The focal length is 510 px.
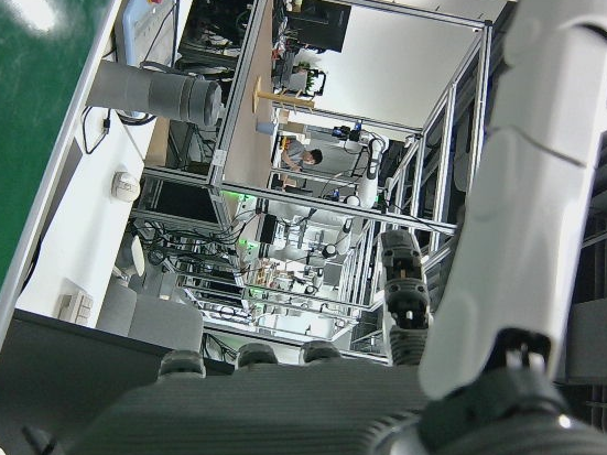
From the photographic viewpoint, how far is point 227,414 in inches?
3.79

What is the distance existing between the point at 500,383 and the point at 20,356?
473mm

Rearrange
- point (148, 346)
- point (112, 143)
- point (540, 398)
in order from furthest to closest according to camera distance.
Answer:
point (112, 143)
point (148, 346)
point (540, 398)

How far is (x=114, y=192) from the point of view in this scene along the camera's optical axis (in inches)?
42.11

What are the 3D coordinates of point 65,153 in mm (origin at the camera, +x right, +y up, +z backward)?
(-118, 37, -251)

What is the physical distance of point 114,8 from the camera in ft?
0.905

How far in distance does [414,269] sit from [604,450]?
0.136 metres

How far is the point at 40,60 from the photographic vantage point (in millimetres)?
212

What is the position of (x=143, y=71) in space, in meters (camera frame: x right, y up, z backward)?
(-0.258, 0.253, -0.823)

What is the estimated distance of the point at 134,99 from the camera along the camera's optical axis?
81.5cm

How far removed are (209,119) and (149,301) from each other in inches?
46.41

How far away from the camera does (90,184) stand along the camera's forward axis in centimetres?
95.5

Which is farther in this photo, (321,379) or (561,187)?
(321,379)

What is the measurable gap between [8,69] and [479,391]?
0.648ft

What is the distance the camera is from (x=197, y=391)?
0.104m

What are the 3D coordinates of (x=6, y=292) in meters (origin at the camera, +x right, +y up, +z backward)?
(-0.130, -0.028, -0.219)

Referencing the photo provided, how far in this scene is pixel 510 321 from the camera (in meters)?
0.085

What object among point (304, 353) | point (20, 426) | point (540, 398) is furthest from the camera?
point (20, 426)

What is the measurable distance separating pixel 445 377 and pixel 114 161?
1.062m

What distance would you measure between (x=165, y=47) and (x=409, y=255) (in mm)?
1068

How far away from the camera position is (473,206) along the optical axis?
0.094 meters

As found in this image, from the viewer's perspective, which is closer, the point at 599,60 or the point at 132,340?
the point at 599,60

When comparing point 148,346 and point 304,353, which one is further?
point 148,346
